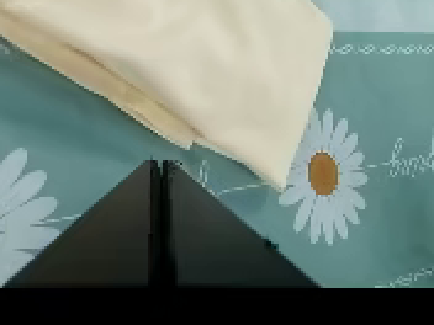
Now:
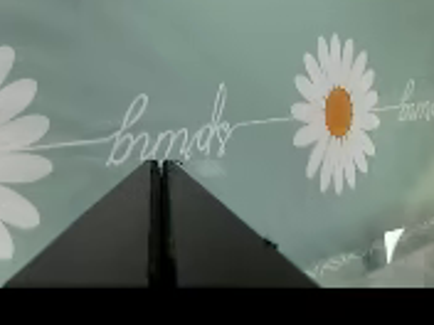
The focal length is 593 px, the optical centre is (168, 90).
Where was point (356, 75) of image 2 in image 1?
[338, 140]
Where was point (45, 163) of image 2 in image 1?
[55, 233]
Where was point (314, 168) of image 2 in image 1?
[302, 223]
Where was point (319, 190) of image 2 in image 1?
[309, 242]
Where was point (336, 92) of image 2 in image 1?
[319, 156]
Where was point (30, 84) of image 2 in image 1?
[41, 174]
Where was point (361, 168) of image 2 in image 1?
[352, 221]
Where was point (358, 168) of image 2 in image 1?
[349, 221]
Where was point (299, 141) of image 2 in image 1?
[285, 201]
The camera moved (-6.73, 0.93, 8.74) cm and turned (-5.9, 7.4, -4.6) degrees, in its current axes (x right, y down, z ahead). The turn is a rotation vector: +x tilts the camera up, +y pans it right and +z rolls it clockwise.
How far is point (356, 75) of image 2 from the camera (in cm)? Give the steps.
In image 1: (338, 140)
Lens distortion: small
Without the rotation = (338, 140) rotated by (5.9, -7.4, 4.6) degrees = (255, 88)
Disparity in x = 255 - 356 = -101 px
Pixels from centre = 255 - 168 = 87 px
Depth = (focal length * move right - pixels from centre * move ahead) / disparity = (593 * (-6.73) - 87 * 8.74) / (-101) = (-3990.89 - 760.38) / (-101) = -4751.27 / (-101) = 47.0 cm
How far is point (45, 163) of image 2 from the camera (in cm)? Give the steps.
In image 1: (55, 233)
Lens distortion: small
Without the rotation = (55, 233) rotated by (5.9, -7.4, 4.6) degrees = (-33, 161)
Disparity in x = -33 - 45 = -78 px
Pixels from centre = -33 - 168 = -201 px
Depth = (focal length * move right - pixels from centre * move ahead) / disparity = (593 * (-6.73) - (-201) * 8.74) / (-78) = (-3990.89 - (-1756.74)) / (-78) = -2234.15 / (-78) = 28.6 cm
